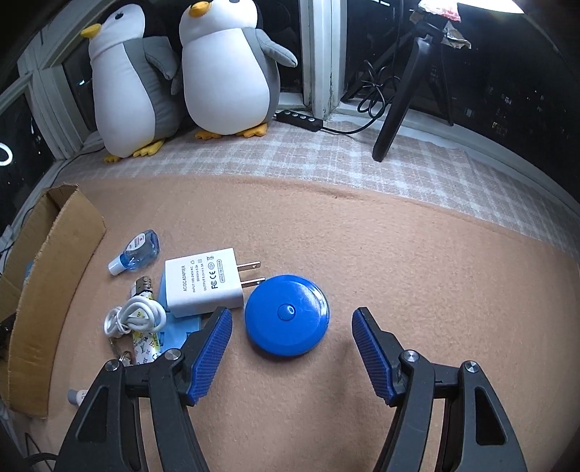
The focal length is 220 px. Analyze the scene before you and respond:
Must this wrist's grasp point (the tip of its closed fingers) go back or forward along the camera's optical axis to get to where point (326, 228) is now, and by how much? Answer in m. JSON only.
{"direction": "forward", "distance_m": 0.043}

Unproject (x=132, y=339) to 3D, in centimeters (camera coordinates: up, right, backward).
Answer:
(-6.6, -12.0, -12.8)

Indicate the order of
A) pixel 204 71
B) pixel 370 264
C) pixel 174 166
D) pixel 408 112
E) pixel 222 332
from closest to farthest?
pixel 222 332 → pixel 370 264 → pixel 204 71 → pixel 174 166 → pixel 408 112

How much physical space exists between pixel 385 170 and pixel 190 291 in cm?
21.5

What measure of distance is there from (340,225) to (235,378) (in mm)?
134

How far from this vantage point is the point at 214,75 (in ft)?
0.596

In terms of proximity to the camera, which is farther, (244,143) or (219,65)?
(244,143)

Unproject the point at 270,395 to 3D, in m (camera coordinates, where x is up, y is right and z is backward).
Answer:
(-0.084, -0.012, -0.111)

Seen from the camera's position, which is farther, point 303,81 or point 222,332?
point 303,81

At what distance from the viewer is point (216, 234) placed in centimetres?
17.5

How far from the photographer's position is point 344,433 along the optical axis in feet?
0.314

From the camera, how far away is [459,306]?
0.130 m

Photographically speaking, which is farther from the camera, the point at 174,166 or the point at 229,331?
the point at 174,166

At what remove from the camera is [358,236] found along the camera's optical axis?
6.57 inches

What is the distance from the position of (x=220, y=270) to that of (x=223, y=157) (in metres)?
0.168

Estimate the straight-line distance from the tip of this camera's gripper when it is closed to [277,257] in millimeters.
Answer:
47

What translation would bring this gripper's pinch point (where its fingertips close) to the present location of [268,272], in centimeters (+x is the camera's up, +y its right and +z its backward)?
(2.2, -1.7, -2.6)

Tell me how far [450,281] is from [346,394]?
0.377 feet

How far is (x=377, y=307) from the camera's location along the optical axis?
13.7cm

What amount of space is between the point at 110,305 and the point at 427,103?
0.484 m

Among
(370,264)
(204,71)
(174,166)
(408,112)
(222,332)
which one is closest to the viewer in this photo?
(222,332)

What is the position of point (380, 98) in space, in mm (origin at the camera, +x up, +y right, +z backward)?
(186, 108, -209)

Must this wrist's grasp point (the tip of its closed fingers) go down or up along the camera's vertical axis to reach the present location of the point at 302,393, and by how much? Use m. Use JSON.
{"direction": "down", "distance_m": 0.045}

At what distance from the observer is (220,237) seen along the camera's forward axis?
17.3 centimetres

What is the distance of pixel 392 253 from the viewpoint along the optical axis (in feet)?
0.517

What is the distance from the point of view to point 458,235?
0.163 m

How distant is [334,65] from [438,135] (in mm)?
189
